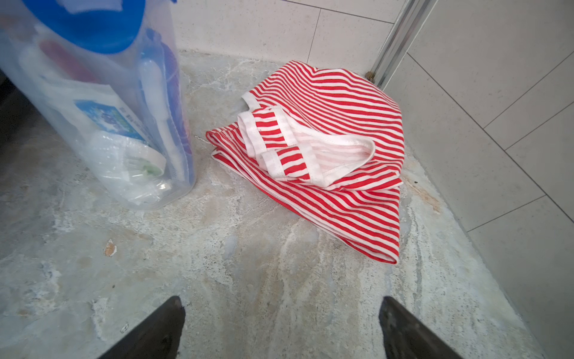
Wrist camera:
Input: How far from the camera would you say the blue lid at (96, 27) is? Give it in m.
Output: The camera is separated from the blue lid at (96, 27) by 0.08 m.
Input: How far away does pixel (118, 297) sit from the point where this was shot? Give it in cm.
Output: Relative to the camera, pixel (118, 297) sits at a depth of 14 cm.
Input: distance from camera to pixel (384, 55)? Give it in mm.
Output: From where the picture was taken, pixel (384, 55) is about 393 mm away.
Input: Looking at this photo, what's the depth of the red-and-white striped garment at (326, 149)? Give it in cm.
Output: The z-distance from the camera to the red-and-white striped garment at (326, 149) is 24 cm.
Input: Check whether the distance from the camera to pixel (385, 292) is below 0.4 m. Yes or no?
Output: Yes
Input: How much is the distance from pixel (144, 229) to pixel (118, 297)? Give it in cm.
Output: The actual distance between pixel (144, 229) and pixel (118, 297) is close to 5 cm.
